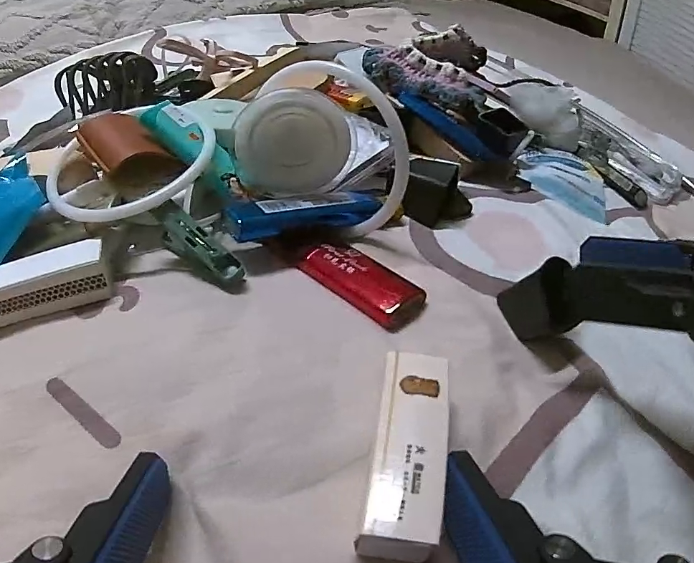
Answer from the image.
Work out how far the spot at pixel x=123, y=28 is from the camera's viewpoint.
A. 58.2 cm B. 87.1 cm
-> A
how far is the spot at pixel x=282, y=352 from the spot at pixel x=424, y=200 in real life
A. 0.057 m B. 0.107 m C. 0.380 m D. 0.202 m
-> B
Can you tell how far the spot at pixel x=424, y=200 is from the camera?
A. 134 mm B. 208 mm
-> B
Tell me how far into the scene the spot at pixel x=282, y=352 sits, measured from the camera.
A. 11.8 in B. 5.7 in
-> B
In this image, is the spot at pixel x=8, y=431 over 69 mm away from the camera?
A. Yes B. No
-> A
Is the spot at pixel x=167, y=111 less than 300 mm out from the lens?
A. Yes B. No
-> A
